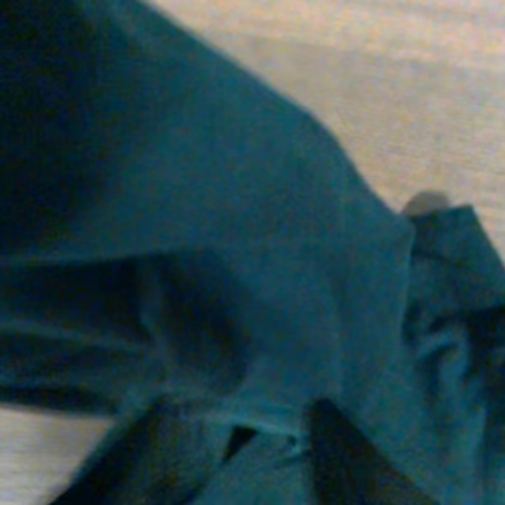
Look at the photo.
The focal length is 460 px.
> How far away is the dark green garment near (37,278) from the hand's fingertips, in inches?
Approx. 5.4 in.
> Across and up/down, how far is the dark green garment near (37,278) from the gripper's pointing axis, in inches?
3.5 in to the left and 0.8 in down.
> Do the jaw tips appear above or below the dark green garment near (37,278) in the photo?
Below.
